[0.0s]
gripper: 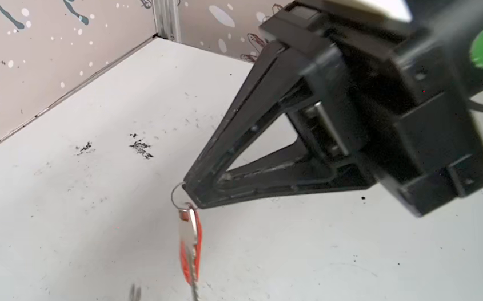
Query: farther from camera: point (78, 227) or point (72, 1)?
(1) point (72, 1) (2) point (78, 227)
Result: 1
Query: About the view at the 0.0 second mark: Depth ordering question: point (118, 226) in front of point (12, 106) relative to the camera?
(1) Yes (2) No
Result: 1
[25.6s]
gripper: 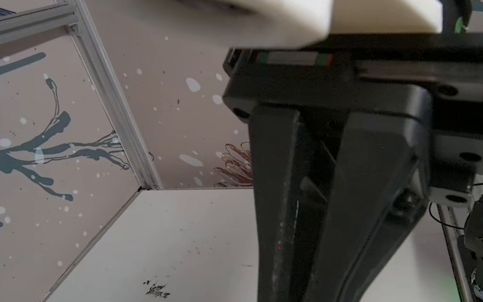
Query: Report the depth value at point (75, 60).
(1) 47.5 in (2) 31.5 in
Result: 2
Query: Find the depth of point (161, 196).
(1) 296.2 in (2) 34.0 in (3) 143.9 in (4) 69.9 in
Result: 2
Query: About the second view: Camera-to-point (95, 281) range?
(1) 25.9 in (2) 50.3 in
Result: 1
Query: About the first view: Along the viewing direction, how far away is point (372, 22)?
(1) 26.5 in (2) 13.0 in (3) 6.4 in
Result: 3
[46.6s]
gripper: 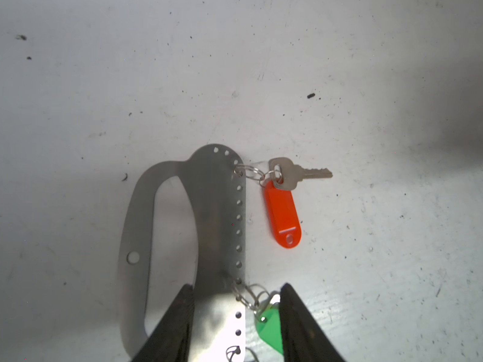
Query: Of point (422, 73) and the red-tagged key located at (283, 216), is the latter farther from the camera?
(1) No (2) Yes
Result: 1
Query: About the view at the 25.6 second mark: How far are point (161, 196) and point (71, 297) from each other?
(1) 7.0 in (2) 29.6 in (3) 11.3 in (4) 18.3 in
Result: 3
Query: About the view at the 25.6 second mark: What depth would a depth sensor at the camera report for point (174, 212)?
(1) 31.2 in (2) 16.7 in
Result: 1
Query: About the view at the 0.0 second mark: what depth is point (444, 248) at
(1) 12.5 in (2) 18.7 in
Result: 2
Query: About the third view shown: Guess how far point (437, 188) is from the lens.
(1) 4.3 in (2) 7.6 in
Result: 2
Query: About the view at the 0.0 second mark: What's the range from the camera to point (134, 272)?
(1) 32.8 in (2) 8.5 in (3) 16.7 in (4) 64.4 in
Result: 3
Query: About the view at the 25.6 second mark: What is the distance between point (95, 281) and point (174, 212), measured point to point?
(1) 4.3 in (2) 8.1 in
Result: 2
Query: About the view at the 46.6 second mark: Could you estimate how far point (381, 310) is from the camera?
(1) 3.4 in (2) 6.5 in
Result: 2
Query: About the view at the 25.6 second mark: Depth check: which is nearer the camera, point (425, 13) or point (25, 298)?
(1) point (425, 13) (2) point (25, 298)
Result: 1
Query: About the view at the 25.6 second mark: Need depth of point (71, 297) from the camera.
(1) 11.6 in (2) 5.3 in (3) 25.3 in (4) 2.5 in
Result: 3
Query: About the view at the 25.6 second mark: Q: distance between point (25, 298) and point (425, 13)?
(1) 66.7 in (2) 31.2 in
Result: 2
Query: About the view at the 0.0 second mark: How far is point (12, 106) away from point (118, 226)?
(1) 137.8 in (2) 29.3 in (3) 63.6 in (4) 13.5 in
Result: 4
